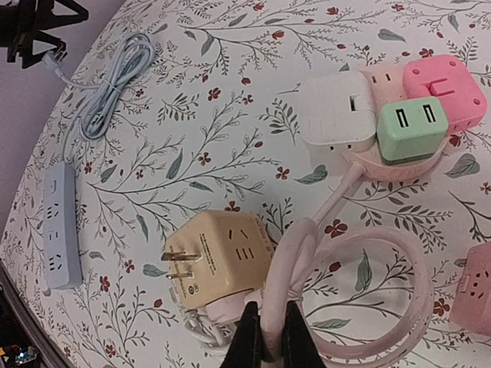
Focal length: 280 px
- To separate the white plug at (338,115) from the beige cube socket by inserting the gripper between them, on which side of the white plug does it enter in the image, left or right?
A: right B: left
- B
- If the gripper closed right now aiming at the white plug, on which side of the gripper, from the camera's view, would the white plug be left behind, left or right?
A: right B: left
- A
